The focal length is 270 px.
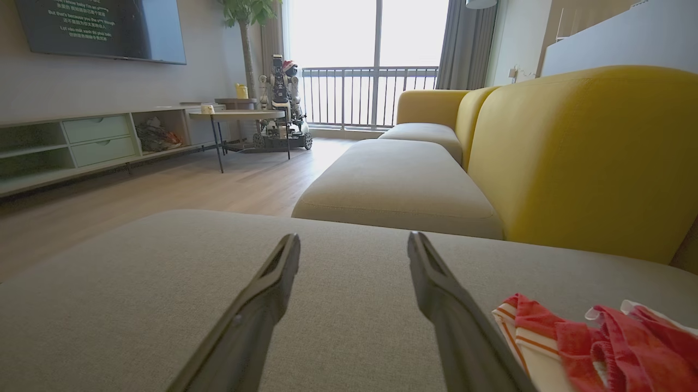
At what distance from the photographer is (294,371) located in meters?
0.233

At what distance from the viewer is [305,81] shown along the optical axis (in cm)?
402.4

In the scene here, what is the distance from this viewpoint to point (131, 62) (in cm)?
215.3

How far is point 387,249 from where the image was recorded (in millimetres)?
417

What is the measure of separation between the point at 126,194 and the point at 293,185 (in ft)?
3.500

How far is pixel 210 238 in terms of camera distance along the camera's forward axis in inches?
17.76

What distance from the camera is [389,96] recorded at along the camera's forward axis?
3.800 meters

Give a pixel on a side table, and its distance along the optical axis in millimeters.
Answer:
(240,116), 2141 millimeters

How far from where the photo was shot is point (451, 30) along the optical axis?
3.143m

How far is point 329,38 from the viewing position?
3747 millimetres

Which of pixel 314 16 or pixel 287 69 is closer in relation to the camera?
pixel 287 69

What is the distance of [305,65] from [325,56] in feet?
1.118

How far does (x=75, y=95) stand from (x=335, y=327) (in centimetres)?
265.7

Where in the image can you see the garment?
(594,340)

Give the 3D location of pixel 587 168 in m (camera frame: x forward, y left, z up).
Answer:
(0.512, -0.465, 0.097)

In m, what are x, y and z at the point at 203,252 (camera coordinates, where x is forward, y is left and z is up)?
(0.404, 0.221, -0.052)

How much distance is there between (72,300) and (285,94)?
2970 millimetres

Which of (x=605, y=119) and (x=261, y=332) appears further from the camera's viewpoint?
(x=605, y=119)

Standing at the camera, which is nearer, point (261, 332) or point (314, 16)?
point (261, 332)

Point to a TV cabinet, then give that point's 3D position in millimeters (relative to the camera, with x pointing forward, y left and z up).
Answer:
[82, 144], at (1642, 1700, 472)
